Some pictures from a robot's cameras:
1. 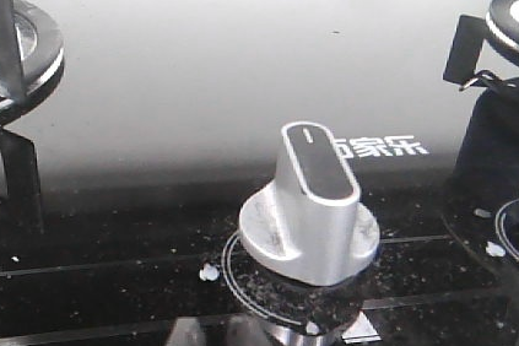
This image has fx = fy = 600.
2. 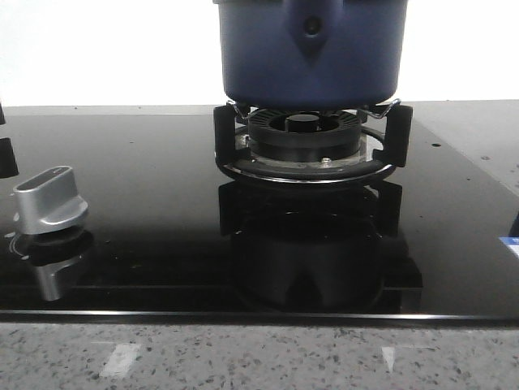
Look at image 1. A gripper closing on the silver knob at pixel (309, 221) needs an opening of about 3.8 cm.
